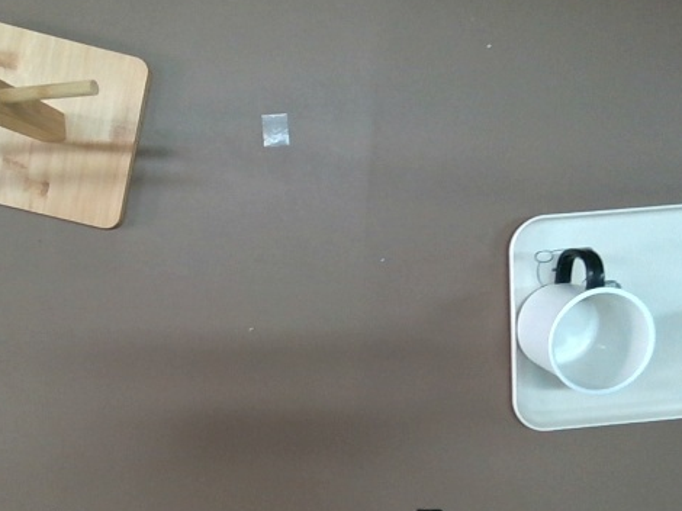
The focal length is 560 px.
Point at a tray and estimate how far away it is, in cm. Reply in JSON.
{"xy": [679, 256], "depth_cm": 55.9}
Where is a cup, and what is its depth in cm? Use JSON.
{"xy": [589, 334], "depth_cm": 56.8}
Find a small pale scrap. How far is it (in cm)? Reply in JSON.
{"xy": [276, 135], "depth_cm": 53.2}
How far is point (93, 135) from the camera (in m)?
0.520
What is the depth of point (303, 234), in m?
0.546
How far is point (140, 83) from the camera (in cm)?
51.2
